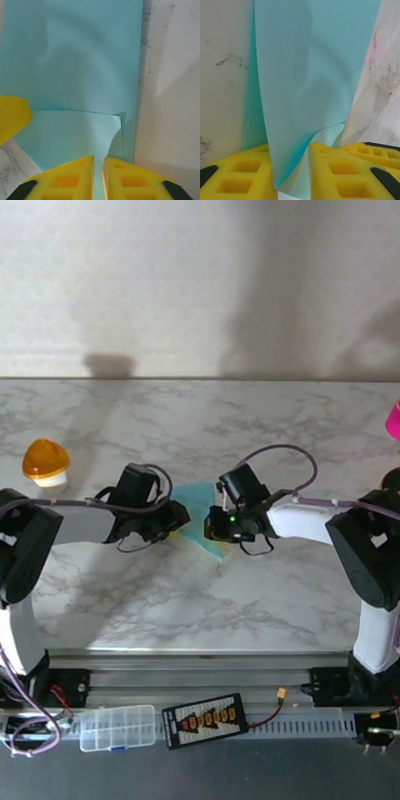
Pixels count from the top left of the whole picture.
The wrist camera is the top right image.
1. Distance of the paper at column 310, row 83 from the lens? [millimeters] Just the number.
96
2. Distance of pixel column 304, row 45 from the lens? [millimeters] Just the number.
84
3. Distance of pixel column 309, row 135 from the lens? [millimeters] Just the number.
109
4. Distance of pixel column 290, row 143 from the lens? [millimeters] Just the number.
93
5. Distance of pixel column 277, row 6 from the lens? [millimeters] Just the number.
67
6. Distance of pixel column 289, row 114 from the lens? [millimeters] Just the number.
90
